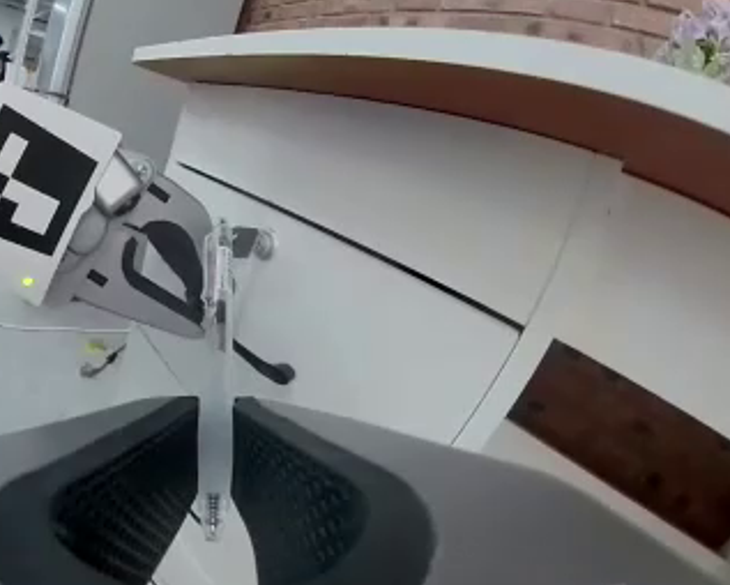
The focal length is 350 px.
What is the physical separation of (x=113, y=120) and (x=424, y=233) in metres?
1.070

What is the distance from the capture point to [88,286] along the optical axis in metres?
0.155

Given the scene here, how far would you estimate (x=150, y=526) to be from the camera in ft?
0.238

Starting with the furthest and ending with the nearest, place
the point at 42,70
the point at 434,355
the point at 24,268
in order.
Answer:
the point at 42,70 → the point at 434,355 → the point at 24,268

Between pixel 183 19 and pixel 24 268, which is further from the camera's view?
pixel 183 19

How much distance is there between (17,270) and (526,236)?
0.224 metres

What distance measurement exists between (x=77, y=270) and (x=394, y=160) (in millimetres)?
185

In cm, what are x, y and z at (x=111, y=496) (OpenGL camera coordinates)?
(-4.7, -4.6, -5.6)

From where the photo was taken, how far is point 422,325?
0.182 meters

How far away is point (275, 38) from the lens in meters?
0.135

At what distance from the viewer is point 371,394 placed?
7.82 inches

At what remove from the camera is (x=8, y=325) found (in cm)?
66.5

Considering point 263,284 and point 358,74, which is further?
point 263,284

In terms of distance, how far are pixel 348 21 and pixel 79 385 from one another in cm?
126.0

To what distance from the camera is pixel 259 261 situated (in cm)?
23.0

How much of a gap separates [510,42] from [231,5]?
1286 mm

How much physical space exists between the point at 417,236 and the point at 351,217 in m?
0.039

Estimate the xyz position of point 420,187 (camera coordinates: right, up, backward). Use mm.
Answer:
(28, 50, -172)

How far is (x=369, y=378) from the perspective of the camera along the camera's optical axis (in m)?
0.199

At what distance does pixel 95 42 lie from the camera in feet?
1.955

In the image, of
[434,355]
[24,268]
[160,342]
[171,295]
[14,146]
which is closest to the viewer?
[14,146]

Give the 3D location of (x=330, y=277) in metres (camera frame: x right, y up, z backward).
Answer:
(-0.019, 0.008, -0.205)

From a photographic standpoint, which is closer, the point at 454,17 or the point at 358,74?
the point at 358,74
